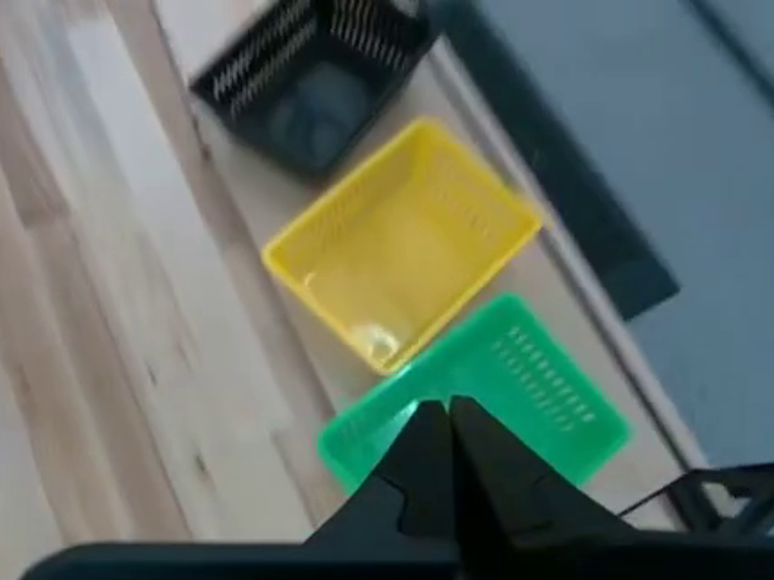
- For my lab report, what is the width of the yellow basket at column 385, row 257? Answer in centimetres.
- 15.5 cm
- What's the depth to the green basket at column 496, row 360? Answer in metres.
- 0.379 m
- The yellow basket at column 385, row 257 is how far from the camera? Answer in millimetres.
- 430 mm
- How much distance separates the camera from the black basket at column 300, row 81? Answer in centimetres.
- 45.9 cm
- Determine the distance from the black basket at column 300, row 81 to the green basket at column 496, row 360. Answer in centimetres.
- 26.9 cm
